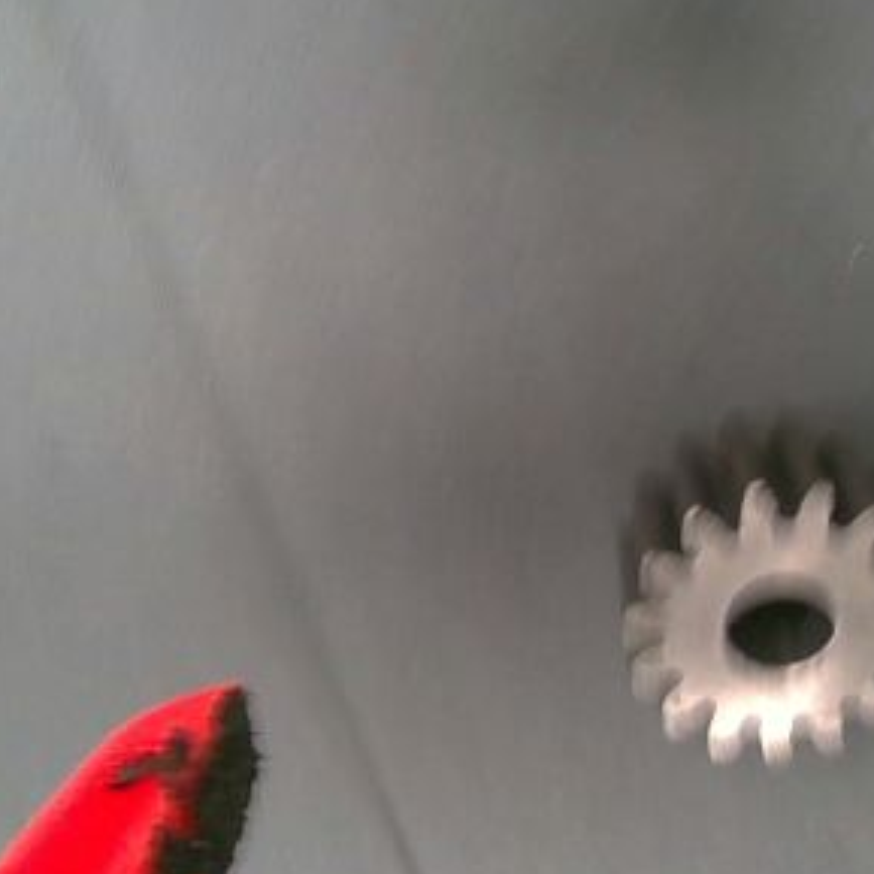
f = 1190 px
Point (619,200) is 0.000 metres above the table.
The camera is 0.161 metres above the table.
